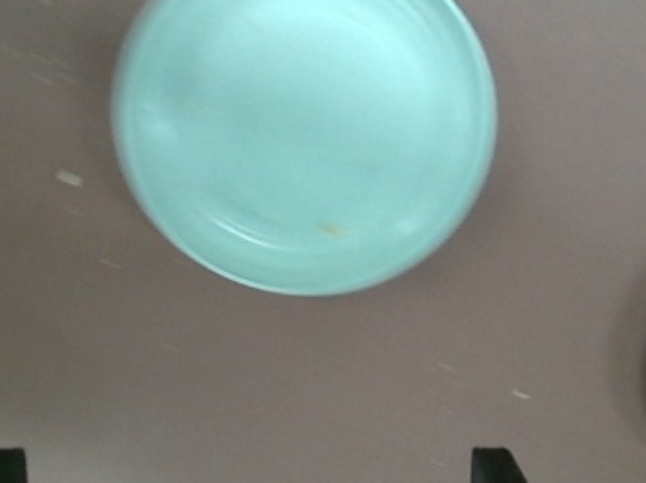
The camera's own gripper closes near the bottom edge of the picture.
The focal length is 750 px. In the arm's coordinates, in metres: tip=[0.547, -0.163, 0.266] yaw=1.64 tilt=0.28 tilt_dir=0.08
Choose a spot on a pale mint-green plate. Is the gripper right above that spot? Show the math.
Pale mint-green plate: at (303, 97)
Where the gripper would land: (277, 113)
Offset right in the image ≈ 0.015 m
Offset up in the image ≈ 0.008 m
Image right, in the arm's axes = (cos(yaw), sin(yaw)) = (cos(1.64), sin(1.64)) = (-0.069, 0.998)
Image up, in the arm's axes = (-sin(yaw), cos(yaw)) = (-0.998, -0.069)
Move = offset right × image right + offset up × image up = 0.015 × (-0.069, 0.998) + 0.008 × (-0.998, -0.069) = (-0.009, 0.014) m
Goal = tip + move = (0.547, -0.163) + (-0.009, 0.014) = (0.538, -0.149) m
Length of the move = √((-0.009)² + 0.014²) = 0.017 m
Lined up (within 0.02 m)? 0.017 < 0.02, so yes
